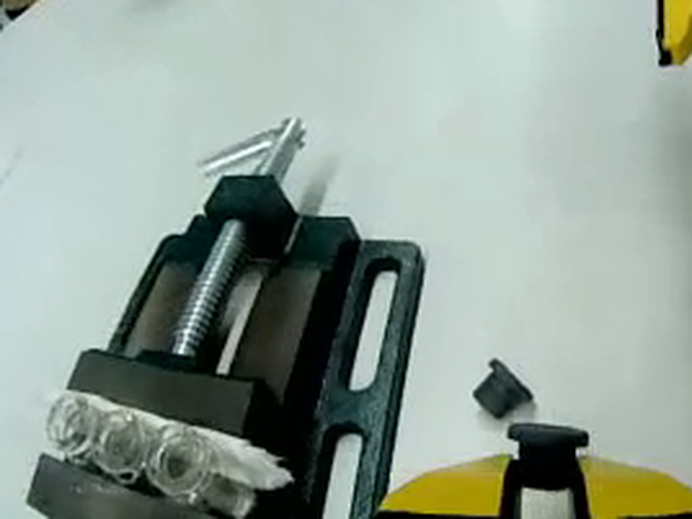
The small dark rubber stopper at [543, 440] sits 11.2 centimeters from the camera.
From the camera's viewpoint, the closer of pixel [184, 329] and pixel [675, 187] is pixel [184, 329].
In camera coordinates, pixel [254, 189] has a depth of 21.7 centimeters.
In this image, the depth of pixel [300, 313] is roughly 19.4 centimeters.
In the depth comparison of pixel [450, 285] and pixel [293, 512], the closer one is pixel [293, 512].
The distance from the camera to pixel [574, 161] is 24.5 centimeters.
